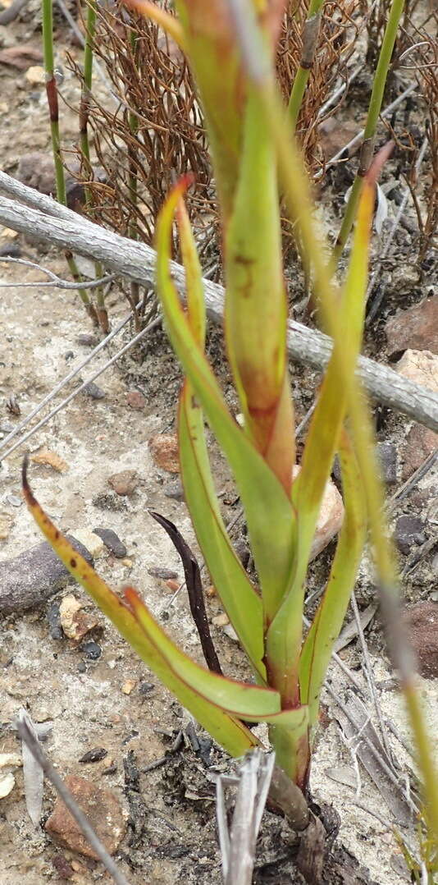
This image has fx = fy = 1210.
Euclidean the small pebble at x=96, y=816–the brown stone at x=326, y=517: 0.092 meters
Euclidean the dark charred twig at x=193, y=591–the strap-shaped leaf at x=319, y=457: 0.059 meters
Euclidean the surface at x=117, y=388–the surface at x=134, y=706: 0.117 meters
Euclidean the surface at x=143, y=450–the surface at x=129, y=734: 0.098 meters
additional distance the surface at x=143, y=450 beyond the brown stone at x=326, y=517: 0.051 meters
